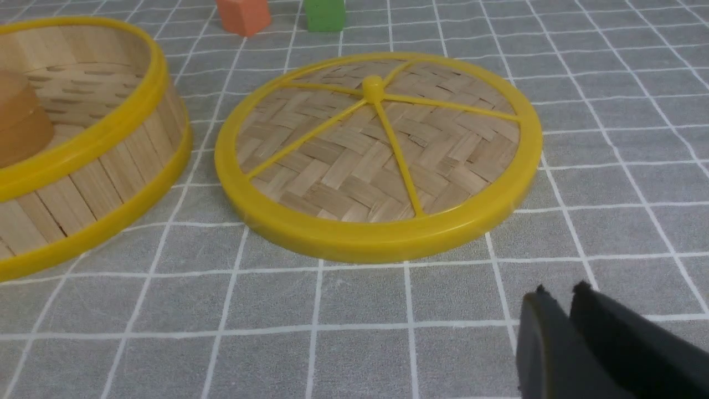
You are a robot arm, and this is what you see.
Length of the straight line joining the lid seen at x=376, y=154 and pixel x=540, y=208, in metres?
0.109 metres
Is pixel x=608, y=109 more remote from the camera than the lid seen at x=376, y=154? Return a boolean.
True
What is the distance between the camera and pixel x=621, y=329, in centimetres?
9.2 centimetres
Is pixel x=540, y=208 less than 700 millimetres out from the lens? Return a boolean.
True
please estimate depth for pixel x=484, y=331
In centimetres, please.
25.7 centimetres
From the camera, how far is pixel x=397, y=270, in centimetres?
28.9 centimetres
